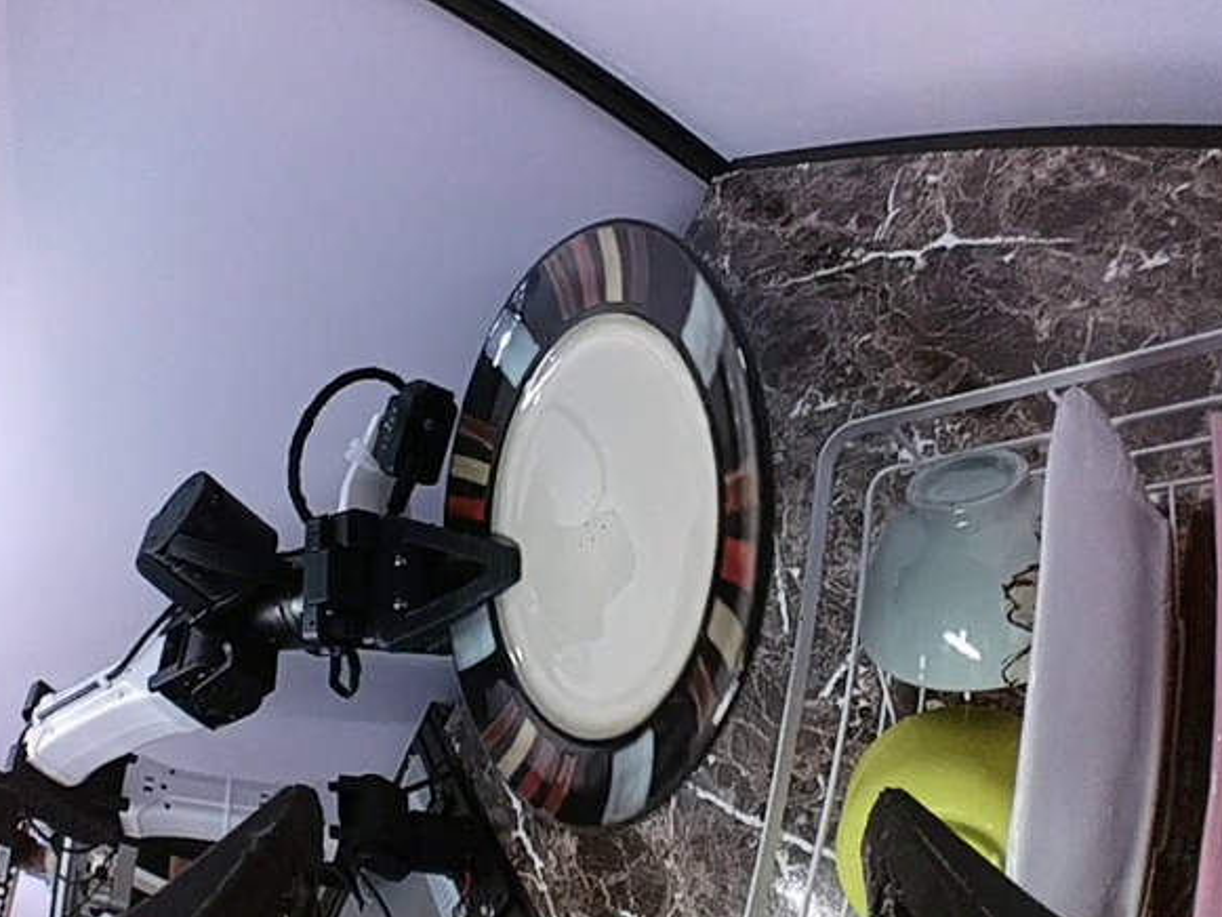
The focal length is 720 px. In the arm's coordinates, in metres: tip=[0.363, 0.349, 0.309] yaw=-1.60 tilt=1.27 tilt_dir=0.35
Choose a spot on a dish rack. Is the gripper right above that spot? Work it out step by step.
Dish rack: pixel (894, 442)
Going straight down, the gripper lands at: (1103, 830)
Error right in the image ≈ -0.060 m
Error up in the image ≈ 0.261 m
Image right, in the arm's axes = (cos(yaw), sin(yaw)) = (cos(-1.60), sin(-1.60)) = (-0.029, -1.000)
Image up, in the arm's axes = (-sin(yaw), cos(yaw)) = (1.000, -0.029)
Move = error right × image right + error up × image up = -0.060 × (-0.029, -1.000) + 0.261 × (1.000, -0.029) = (0.263, 0.052) m
Target = tip + move = (0.363, 0.349) + (0.263, 0.052) = (0.626, 0.401) m
Length of the move = √(0.263² + 0.052²) = 0.268 m
Lined up (within 0.02 m)? 0.268 ≥ 0.02, so no
